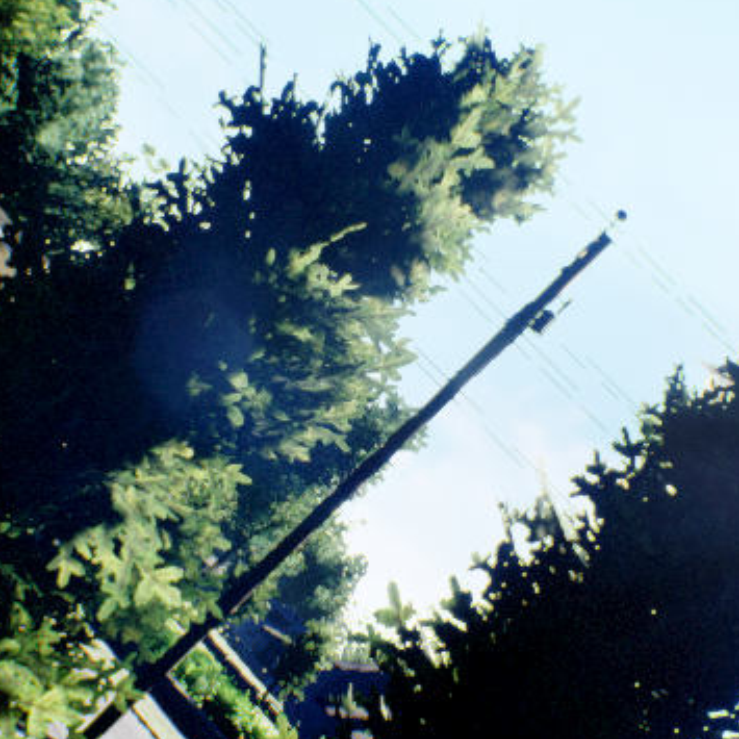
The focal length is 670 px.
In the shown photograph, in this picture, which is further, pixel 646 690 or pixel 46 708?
pixel 646 690

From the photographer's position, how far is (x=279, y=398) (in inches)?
278

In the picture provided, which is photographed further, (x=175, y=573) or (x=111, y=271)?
(x=111, y=271)

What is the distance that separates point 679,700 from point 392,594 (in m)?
2.96

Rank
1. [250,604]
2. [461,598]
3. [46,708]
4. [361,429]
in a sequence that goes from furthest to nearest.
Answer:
[361,429]
[250,604]
[461,598]
[46,708]

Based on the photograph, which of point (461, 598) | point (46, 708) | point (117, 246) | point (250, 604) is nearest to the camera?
point (46, 708)

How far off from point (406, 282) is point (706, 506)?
4.36 m

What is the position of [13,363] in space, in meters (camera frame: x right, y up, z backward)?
(-3.02, 0.06, -5.64)

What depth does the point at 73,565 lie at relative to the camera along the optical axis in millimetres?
5362

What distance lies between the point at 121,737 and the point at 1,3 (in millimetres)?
14580

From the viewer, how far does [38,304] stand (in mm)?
5761

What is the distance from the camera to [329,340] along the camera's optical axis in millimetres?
6943

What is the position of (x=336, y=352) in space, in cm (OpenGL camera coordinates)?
(-31, 16, -611)

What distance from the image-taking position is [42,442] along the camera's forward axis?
6.20 m

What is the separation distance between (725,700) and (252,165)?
22.9 feet

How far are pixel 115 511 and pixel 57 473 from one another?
1.93 ft

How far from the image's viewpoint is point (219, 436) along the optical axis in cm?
614

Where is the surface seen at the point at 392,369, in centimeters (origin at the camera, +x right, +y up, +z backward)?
(23, 1, -685)

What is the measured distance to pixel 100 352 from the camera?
563 cm

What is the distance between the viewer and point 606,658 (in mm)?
5841

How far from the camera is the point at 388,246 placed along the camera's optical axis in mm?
7215

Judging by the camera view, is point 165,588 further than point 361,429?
No

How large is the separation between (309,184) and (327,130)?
3.74ft
